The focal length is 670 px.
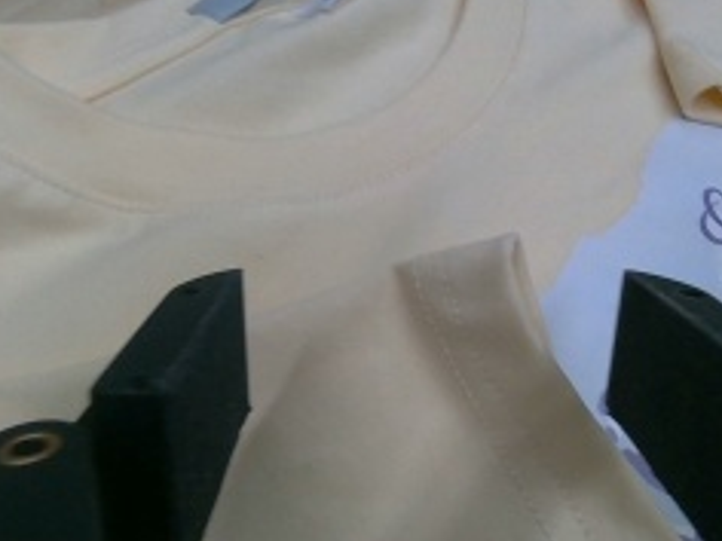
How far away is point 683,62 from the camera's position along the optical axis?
183mm

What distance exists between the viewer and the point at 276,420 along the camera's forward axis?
4.81 inches

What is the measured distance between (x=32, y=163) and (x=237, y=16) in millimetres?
68

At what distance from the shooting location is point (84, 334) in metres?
0.128

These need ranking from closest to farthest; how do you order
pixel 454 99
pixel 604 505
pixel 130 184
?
1. pixel 604 505
2. pixel 130 184
3. pixel 454 99

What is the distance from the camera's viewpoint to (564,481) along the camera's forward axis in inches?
4.64

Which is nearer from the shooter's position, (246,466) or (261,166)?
(246,466)

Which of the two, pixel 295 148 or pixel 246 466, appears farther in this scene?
pixel 295 148

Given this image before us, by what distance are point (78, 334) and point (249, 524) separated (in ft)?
0.161

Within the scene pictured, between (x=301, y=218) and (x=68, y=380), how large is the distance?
57mm

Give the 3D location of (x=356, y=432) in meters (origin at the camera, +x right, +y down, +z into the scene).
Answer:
(-0.001, 0.030, 0.122)

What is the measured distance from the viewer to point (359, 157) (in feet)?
0.517

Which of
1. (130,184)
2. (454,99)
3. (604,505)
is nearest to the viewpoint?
(604,505)

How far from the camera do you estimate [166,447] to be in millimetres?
67

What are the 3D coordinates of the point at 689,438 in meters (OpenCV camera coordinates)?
(0.041, 0.021, 0.081)

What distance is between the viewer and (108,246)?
0.138 metres

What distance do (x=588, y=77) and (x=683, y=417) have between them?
0.125 metres

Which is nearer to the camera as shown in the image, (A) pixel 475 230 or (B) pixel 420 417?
(B) pixel 420 417

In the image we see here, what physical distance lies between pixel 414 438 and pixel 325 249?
0.045 m

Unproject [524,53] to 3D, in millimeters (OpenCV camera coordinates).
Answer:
(46, -60, 184)

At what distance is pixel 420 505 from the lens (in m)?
0.116

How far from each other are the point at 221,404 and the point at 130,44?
117mm

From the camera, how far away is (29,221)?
0.448 ft
